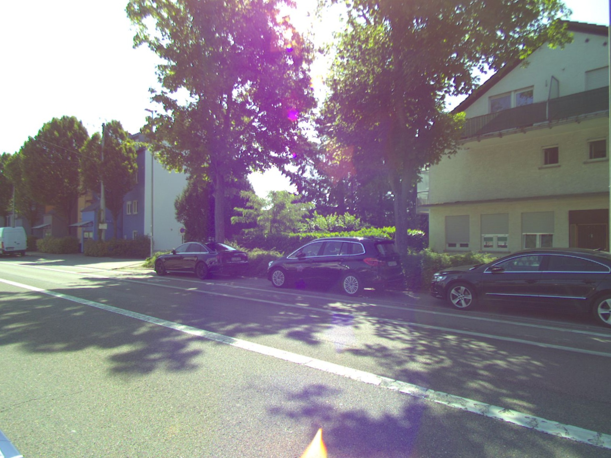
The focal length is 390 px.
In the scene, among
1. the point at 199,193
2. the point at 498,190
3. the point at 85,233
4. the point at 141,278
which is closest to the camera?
the point at 141,278

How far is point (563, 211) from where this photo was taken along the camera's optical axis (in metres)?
16.5

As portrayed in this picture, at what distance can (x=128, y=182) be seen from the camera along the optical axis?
31.5 meters

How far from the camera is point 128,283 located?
13486mm

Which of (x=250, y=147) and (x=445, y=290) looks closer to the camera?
(x=445, y=290)

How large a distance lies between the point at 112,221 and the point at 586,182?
117 ft

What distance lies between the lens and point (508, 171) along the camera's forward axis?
18060 mm

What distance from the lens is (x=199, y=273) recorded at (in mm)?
15247

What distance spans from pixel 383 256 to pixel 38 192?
37474 mm

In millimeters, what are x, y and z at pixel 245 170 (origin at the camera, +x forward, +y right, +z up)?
(18951, -2914, 2772)

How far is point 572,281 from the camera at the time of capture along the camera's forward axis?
25.0 feet

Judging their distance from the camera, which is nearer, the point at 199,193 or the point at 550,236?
the point at 550,236

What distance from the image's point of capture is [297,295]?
11.1 metres

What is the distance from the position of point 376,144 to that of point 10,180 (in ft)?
158

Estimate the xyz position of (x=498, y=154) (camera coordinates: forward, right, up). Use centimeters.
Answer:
(1841, 892, 335)

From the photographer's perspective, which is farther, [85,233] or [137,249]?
[85,233]

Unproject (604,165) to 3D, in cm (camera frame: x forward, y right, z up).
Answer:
(1547, 1151, 238)

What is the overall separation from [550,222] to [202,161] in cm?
1658

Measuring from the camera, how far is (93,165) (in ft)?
104

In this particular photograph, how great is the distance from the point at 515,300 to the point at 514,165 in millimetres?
11631

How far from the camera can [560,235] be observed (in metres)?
16.5

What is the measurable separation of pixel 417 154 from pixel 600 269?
19.9ft

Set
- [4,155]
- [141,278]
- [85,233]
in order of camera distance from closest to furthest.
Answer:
[141,278] → [85,233] → [4,155]
